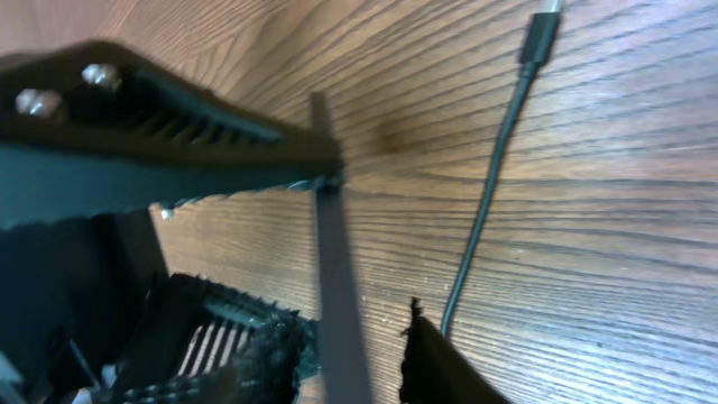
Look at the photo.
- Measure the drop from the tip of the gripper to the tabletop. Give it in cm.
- 11.5 cm
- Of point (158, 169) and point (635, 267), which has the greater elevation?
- point (158, 169)
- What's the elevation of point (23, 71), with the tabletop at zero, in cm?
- 16.2 cm
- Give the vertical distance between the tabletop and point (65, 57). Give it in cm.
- 15.3 cm
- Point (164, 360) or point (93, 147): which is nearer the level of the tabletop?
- point (164, 360)
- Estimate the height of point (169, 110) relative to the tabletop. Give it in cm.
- 13.3 cm
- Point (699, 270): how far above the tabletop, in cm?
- 0.0 cm
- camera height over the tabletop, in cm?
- 18.0 cm
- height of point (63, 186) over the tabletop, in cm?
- 16.4 cm
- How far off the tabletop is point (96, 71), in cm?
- 14.8 cm
